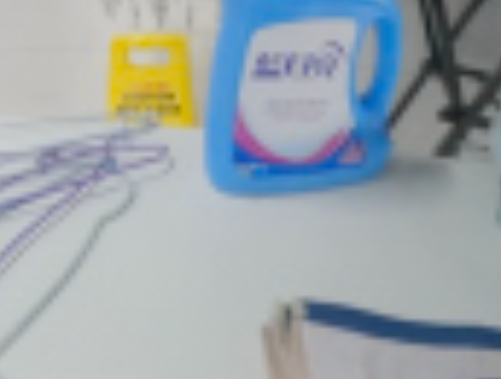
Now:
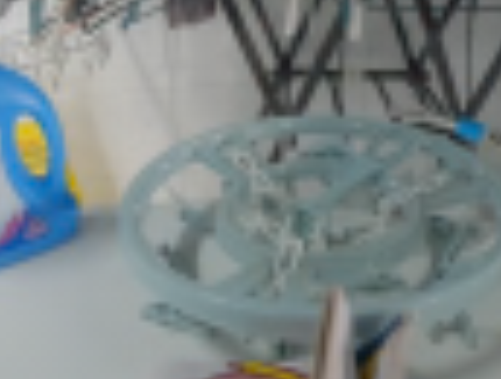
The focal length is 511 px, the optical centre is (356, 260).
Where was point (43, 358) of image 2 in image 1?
[428, 299]
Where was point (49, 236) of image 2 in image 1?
[363, 166]
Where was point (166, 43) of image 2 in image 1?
hidden
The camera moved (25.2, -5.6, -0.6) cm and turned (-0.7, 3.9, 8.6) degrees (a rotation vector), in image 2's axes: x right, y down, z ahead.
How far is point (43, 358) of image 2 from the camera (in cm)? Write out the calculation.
Same point in image 1: (428, 299)
Lens distortion: too large to triangulate
Estimated depth ≈ 31.5 cm
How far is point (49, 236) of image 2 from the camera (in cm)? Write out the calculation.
Same point in image 1: (363, 166)
Lens distortion: too large to triangulate
Estimated depth ≈ 41.4 cm
